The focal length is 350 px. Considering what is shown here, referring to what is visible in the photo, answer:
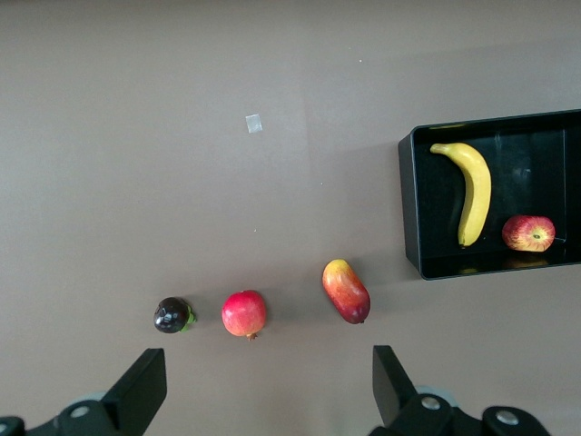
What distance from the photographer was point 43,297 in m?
0.660

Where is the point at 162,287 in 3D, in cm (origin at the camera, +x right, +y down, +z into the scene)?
(-24.5, 12.3, 65.8)

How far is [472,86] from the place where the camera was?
24.38 inches

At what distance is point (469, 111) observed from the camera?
62.5 cm

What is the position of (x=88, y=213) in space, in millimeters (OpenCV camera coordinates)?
(-376, -16, 642)

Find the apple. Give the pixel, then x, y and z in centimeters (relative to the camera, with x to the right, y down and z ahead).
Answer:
[528, 232], at (39.3, 1.8, 58.2)

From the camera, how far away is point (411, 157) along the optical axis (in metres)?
0.537

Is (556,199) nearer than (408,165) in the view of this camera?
No

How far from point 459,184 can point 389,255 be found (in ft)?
0.591

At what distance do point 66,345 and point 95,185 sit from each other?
31.6 cm

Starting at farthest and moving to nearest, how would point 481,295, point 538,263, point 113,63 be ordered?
point 481,295 → point 113,63 → point 538,263

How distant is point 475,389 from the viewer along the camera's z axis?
0.683 metres

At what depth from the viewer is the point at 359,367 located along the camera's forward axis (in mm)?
677

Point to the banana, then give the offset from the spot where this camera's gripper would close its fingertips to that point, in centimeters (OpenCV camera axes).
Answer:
(472,186), offset (32.1, -12.3, 44.3)

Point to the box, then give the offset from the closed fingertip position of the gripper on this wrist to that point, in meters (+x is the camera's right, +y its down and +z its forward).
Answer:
(408,209), offset (0.207, -0.084, 0.434)

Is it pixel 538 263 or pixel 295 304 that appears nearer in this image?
pixel 538 263

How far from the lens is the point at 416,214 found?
21.73 inches

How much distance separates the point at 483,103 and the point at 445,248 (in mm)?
269

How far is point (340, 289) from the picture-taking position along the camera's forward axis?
60.8 cm

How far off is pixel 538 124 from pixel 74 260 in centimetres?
86.6
